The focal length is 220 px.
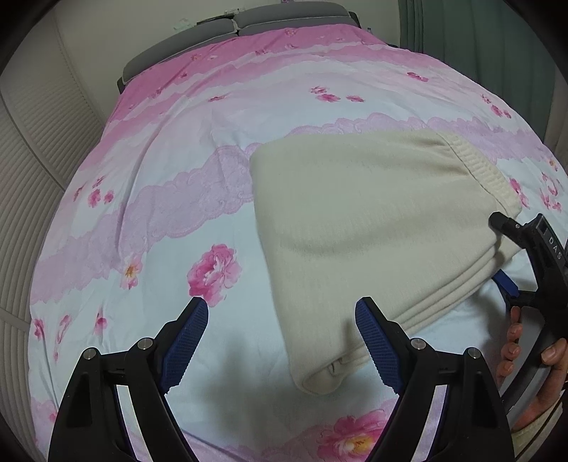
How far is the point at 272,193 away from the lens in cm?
22.0

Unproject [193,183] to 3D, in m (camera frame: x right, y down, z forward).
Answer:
(-0.137, -0.090, 0.318)

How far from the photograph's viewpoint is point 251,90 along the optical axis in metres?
0.437

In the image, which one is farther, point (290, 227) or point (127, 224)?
point (127, 224)

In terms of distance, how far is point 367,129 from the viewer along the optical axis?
0.976 ft

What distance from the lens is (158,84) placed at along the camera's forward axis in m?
0.746

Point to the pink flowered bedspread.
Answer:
(170, 170)

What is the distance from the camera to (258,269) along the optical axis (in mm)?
222

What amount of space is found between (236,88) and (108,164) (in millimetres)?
413

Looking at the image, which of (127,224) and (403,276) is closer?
(403,276)

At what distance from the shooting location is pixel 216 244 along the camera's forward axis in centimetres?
25.0

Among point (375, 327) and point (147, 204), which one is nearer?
point (375, 327)

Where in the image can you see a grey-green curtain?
[461,32]

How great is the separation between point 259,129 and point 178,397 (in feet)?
1.327

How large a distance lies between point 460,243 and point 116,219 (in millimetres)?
504

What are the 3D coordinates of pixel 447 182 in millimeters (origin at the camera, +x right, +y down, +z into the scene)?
(176, -61, 174)

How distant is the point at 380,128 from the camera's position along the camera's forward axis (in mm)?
295

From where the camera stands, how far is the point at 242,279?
0.724 ft

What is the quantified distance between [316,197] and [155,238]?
23.5 cm
